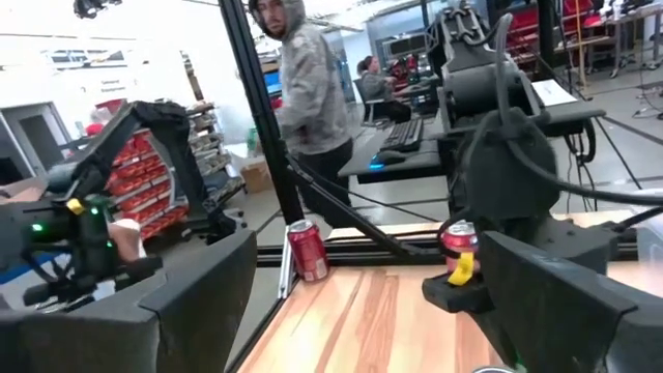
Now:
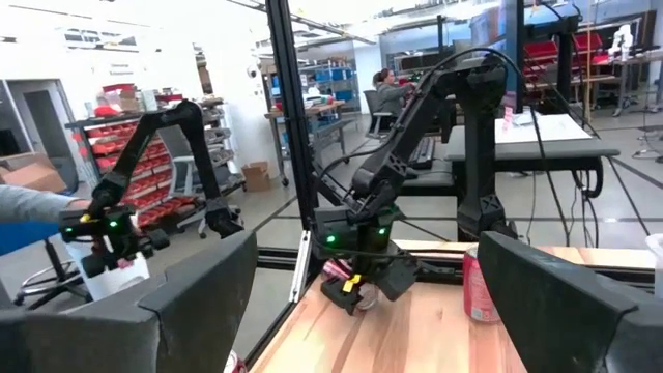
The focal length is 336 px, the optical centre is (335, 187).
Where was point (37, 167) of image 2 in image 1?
[34, 190]
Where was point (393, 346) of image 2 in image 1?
[379, 333]
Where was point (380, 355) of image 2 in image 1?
[367, 344]
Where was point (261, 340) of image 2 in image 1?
[249, 339]
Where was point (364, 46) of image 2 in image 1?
[351, 34]
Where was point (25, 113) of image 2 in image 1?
[22, 139]
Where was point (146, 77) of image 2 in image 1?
[138, 90]
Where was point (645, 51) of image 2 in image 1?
[638, 7]
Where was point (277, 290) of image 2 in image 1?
[267, 288]
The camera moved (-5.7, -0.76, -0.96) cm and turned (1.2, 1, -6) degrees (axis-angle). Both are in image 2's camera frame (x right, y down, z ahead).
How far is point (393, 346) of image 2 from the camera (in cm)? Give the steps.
In image 1: (379, 333)
Lens distortion: small
Without the rotation = (379, 333) rotated by (-1.2, -1, 6) degrees = (357, 345)
Parallax in x = 357 - 393 = -36 px
Pixels from centre = 357 - 335 = 22 px
Depth = (focal length · move right - pixels from centre · move ahead) / parallax = (336 · (-5.7) - 22 · (-0.96)) / (-36) = (-1915.2 - (-21.12)) / (-36) = -1894.08 / (-36) = 52.6 cm
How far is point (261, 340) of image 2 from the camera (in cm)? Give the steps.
In image 1: (249, 339)
Lens distortion: small
Without the rotation = (249, 339) rotated by (-1.2, -1, 6) degrees = (226, 338)
Parallax in x = 226 - 261 = -35 px
Pixels from centre = 226 - 335 = -109 px
Depth = (focal length · move right - pixels from centre · move ahead) / parallax = (336 · (-5.7) - (-109) · (-0.96)) / (-35) = (-1915.2 - 104.64) / (-35) = -2019.84 / (-35) = 57.7 cm
